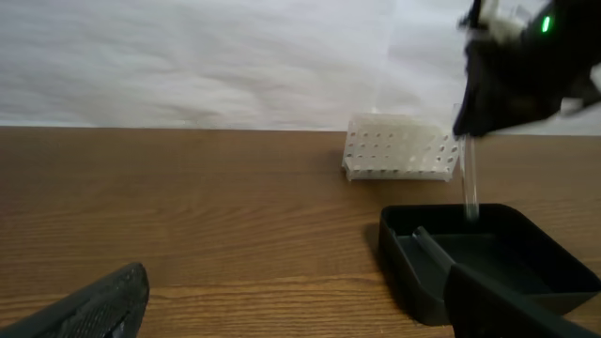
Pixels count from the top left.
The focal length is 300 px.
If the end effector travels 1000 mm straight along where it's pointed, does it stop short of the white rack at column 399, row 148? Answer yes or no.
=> No
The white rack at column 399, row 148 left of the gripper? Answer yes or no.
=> No
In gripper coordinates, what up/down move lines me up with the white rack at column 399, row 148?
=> 109 mm down
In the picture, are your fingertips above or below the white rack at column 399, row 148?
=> Below
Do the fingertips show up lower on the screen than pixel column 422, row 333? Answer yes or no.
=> No
